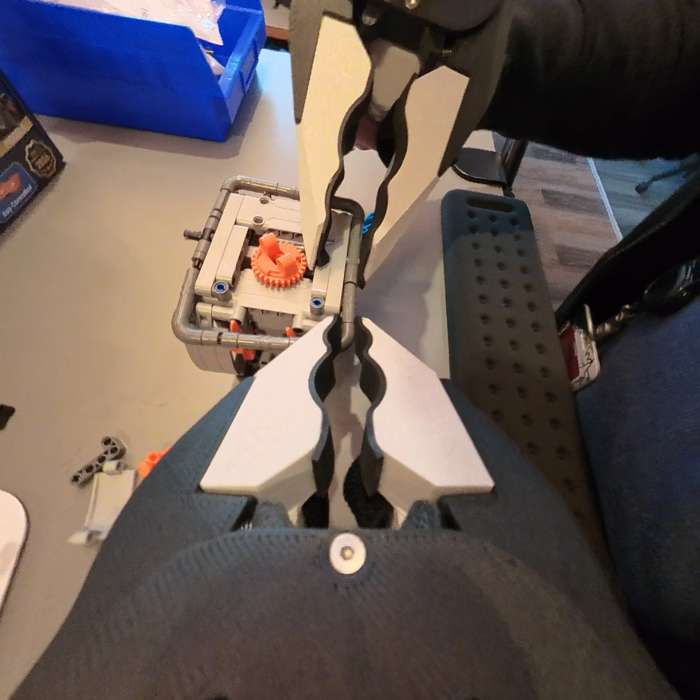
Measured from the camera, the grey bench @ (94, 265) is 10.3 in away.
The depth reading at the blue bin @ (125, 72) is 11.2 in.
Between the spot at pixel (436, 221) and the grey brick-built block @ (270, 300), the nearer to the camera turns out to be the grey brick-built block @ (270, 300).
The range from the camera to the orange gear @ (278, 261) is 5.9 in.
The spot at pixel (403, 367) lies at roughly 3.9 in from the camera.
